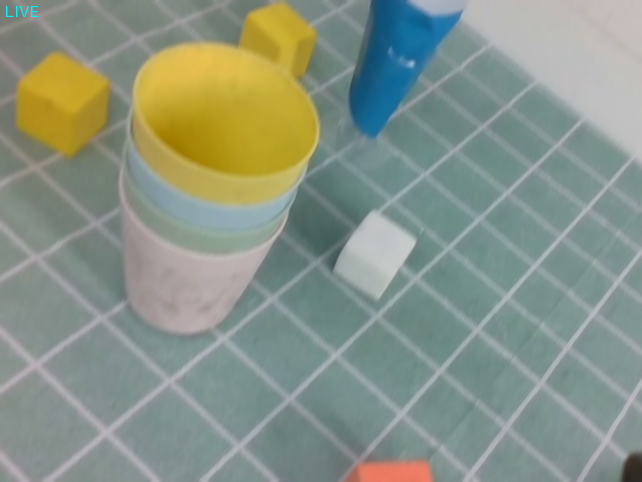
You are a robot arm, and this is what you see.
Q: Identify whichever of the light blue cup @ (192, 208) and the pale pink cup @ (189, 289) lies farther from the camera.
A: The pale pink cup
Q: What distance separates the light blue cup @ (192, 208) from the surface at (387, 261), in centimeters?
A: Approximately 16.4 centimeters
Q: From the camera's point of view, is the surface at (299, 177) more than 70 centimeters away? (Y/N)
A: N
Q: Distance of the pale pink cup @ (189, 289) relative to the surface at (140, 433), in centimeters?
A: Approximately 7.7 centimeters
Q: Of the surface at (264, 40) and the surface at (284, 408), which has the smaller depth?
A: The surface at (284, 408)
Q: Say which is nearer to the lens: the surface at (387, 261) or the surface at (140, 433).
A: The surface at (140, 433)
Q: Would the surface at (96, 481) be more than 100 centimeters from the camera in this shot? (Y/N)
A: N
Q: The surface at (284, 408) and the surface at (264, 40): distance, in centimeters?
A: Approximately 26.3 centimeters
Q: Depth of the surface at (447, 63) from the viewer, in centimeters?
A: Approximately 66.6 centimeters
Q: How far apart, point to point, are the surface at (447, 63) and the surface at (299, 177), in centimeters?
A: Approximately 33.8 centimeters
